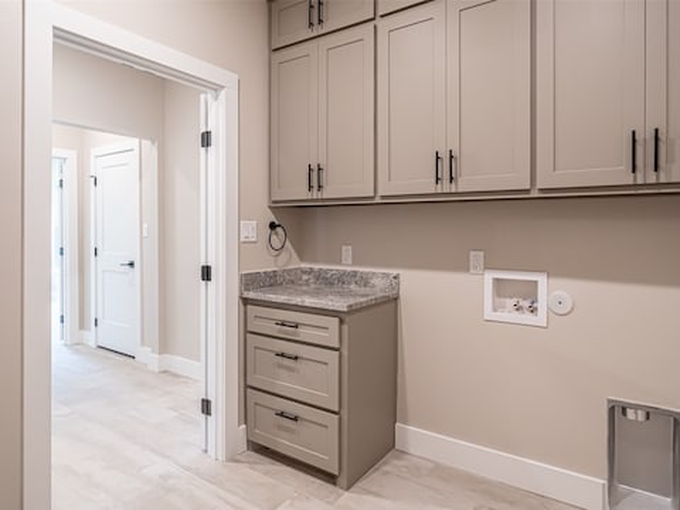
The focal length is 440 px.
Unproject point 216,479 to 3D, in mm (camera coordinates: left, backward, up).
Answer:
(639, -2289, -1157)

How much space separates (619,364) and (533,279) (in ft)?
1.71

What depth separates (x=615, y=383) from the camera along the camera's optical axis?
79.4 inches

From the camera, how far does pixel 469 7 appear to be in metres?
2.04

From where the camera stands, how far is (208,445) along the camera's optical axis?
8.39 feet

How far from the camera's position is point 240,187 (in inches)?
101

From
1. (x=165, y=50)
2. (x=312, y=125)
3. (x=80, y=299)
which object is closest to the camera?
(x=165, y=50)

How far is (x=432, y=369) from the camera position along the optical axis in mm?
2520

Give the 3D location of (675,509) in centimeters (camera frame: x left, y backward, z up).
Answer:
(-143, -189, -108)

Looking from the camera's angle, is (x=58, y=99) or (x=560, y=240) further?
(x=58, y=99)

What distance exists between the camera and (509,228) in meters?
2.26

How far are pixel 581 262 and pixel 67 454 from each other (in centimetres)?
294

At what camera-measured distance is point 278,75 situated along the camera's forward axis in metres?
2.68

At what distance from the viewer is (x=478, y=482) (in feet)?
7.44

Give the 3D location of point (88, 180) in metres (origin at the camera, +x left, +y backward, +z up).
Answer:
(2.76, -4.88, 0.82)

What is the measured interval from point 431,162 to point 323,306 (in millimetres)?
884

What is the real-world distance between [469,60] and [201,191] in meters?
1.59

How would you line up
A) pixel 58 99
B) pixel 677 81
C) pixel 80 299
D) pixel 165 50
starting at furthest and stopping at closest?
pixel 80 299 > pixel 58 99 > pixel 165 50 > pixel 677 81

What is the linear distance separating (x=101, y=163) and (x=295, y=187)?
311cm

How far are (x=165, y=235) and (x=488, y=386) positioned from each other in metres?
3.12

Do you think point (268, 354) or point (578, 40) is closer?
point (578, 40)

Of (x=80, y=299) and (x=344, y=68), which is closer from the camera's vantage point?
(x=344, y=68)

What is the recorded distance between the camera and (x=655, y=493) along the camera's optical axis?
198 centimetres
